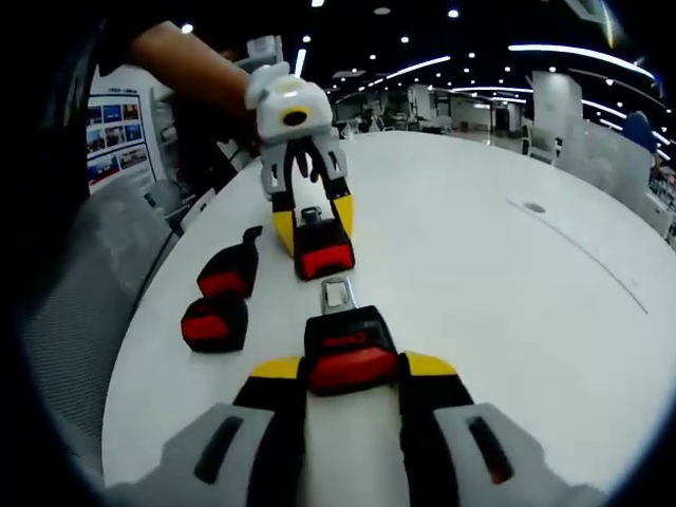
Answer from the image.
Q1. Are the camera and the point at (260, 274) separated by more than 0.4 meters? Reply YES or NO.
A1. NO.

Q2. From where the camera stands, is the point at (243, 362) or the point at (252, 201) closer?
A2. The point at (243, 362).

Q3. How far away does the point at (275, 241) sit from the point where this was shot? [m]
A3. 0.268 meters.

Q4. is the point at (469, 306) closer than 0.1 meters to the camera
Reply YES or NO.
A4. NO.

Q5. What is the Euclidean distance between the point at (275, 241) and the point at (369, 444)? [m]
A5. 0.239 meters.

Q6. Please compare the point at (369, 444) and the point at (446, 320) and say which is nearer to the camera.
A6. The point at (369, 444).

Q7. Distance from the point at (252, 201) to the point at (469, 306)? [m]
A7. 0.439 meters.

